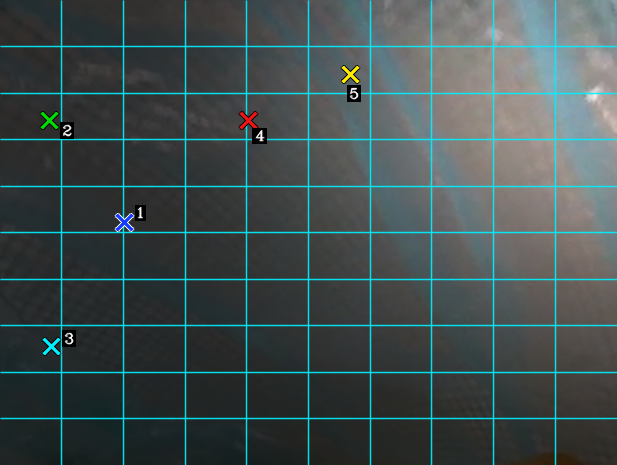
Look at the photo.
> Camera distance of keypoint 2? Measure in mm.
143 mm
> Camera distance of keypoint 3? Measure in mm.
189 mm
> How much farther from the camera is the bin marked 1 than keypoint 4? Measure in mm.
26 mm
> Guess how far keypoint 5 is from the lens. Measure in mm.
122 mm
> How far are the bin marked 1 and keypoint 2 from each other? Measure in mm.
26 mm
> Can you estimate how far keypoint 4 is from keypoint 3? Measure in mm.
80 mm
